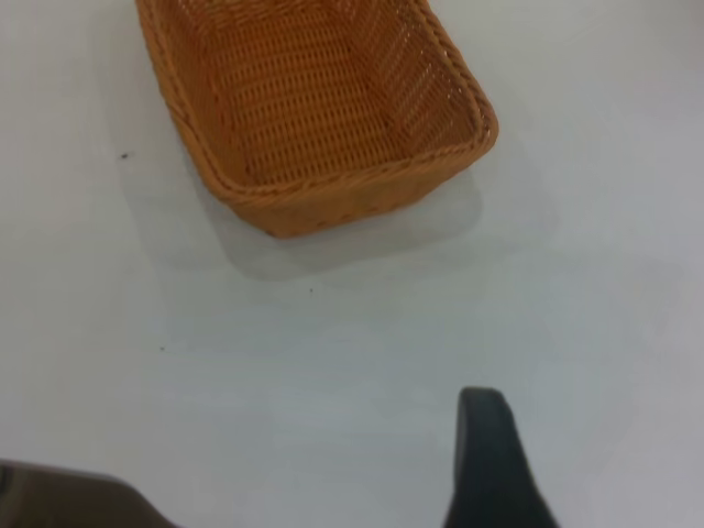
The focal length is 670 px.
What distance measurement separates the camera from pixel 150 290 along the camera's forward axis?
0.47 m

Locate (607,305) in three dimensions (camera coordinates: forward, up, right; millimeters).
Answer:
(478, -26, 185)

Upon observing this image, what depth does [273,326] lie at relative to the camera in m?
0.46

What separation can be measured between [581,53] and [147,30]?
1.225 ft

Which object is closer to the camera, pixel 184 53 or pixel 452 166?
pixel 452 166

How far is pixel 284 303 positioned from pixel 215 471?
0.12 meters

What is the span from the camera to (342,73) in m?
0.57

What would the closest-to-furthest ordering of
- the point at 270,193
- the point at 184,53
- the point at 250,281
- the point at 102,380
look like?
the point at 270,193, the point at 102,380, the point at 250,281, the point at 184,53

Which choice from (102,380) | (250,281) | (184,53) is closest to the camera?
(102,380)

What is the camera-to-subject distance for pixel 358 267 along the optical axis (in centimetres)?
48.5

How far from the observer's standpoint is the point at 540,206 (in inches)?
20.43

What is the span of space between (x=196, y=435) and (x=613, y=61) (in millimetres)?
476

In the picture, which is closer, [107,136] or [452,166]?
[452,166]

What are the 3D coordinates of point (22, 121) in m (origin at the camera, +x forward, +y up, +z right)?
(0.538, 0.118, -0.258)

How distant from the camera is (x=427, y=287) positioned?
47.9 cm

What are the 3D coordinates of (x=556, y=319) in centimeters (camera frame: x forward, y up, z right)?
(47.1, -3.5, 14.7)

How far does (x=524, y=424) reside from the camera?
0.43 m

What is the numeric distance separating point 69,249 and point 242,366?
156 millimetres

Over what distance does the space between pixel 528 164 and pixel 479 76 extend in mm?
101

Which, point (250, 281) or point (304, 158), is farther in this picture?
point (304, 158)

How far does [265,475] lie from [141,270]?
17.2cm

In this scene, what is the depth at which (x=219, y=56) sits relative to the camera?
0.57m

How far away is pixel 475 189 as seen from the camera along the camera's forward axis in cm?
52.4
